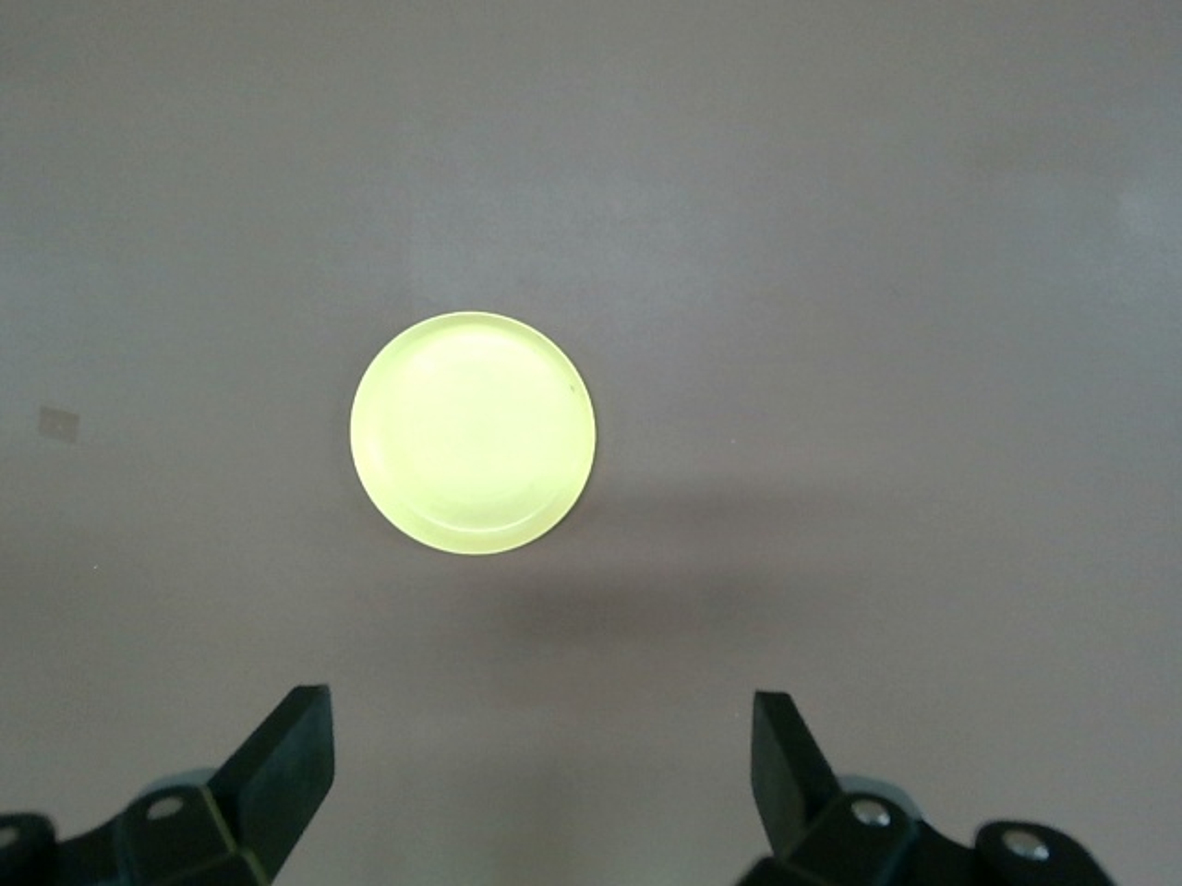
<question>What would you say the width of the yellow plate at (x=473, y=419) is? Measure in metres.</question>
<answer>Around 0.186m.</answer>
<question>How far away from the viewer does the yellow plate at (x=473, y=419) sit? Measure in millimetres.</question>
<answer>Around 555mm.</answer>
